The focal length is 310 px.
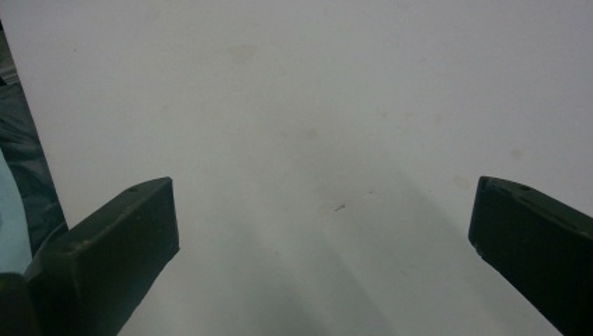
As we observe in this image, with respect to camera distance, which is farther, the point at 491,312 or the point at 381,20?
the point at 381,20

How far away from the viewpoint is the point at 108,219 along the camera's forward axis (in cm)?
6.6

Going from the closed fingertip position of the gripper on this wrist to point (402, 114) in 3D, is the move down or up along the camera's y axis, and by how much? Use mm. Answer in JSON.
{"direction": "up", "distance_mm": 42}

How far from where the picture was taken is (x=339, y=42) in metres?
0.235

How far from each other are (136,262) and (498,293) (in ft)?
0.517

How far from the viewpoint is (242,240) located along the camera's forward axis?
154mm

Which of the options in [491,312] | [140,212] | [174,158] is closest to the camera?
[140,212]

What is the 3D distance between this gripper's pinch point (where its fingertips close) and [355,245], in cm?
5.7

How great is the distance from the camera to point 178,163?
6.94 inches

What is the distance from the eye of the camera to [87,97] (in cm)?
20.2

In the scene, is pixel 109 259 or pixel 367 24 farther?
pixel 367 24

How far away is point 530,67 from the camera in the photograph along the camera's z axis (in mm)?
226

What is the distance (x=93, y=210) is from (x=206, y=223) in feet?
0.198

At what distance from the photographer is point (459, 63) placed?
0.743 feet

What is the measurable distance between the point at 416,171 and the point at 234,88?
0.128 metres

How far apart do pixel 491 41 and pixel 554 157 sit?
0.362 feet

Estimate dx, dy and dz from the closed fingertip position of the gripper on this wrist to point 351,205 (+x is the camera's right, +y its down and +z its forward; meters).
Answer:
(0.021, 0.014, 0.052)

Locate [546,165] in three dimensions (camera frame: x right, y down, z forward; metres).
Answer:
(0.151, -0.001, 0.182)

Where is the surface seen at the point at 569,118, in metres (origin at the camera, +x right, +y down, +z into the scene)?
(0.183, -0.033, 0.201)

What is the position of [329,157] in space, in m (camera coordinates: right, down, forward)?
(0.020, -0.006, 0.179)

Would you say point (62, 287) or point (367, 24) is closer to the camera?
point (62, 287)

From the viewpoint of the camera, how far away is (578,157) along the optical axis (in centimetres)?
18.5

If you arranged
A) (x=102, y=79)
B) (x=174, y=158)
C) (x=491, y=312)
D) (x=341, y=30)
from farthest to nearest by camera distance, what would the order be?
(x=341, y=30) → (x=102, y=79) → (x=174, y=158) → (x=491, y=312)

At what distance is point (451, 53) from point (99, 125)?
0.830ft

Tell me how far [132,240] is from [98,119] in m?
0.158

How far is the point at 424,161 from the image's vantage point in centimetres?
18.0

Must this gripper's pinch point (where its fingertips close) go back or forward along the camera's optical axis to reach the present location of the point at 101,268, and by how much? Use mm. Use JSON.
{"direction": "back", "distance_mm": 53}
